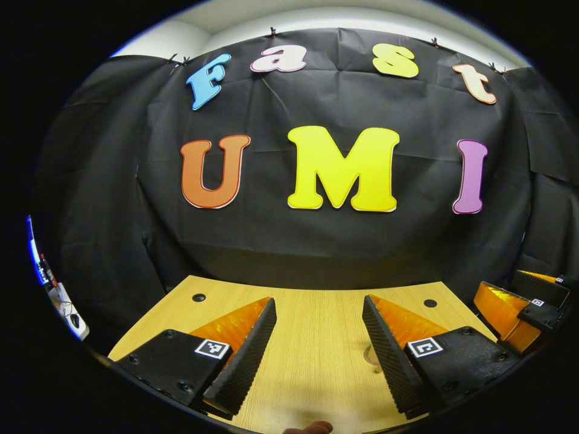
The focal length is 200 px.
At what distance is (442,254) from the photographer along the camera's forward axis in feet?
1.532

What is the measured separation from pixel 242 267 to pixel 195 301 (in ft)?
0.647

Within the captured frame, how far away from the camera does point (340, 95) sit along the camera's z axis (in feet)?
1.415

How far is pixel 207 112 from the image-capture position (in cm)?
51.4

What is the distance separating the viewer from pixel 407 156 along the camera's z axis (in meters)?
0.435

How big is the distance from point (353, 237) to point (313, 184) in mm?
197

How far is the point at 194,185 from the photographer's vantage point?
21.82 inches

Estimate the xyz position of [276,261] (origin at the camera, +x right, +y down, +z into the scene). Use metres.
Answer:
(-0.041, 0.149, 0.556)

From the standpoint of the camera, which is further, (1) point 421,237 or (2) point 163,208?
(2) point 163,208

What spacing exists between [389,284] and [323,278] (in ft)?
0.716

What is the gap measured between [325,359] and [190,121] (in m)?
0.834

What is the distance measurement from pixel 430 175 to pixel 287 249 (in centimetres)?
47.7

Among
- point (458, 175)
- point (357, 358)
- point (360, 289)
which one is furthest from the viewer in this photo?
point (360, 289)

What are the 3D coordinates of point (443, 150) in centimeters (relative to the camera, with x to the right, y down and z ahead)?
(43.4, -22.7, 39.6)

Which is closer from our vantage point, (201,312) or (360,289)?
(201,312)

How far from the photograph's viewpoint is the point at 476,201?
0.386 metres

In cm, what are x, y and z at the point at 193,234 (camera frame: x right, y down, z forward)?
(-31.8, 6.1, 58.0)

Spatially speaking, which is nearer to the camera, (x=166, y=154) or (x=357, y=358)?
(x=357, y=358)

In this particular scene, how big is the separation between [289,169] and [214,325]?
0.471 m

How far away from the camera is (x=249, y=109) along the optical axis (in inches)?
19.53

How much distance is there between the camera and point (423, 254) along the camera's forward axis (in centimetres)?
47.9

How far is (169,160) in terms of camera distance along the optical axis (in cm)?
55.3

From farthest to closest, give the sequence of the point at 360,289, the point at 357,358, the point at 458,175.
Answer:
1. the point at 360,289
2. the point at 458,175
3. the point at 357,358
